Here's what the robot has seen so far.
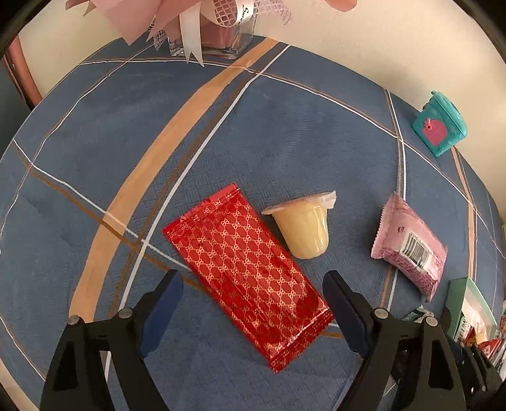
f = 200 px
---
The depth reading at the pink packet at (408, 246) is 11.4 cm.
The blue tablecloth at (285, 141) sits 16.8 cm from the camera.
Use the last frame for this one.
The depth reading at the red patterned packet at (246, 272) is 11.8 cm.
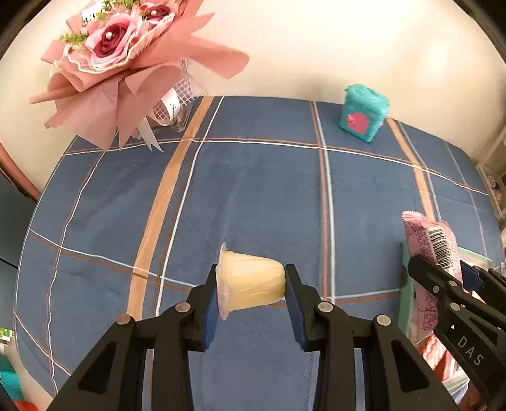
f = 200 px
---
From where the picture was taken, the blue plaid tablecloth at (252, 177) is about 27.5 cm away.
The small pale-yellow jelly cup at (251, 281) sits 10.0 cm from the camera.
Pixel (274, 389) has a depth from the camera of 14.4 cm.
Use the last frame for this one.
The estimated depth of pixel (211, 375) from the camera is 15.3 cm.
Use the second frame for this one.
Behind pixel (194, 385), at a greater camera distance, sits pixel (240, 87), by 23.6 cm.
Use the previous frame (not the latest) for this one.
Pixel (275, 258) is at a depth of 12.3 cm.
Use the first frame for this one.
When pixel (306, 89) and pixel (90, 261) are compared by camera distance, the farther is pixel (306, 89).
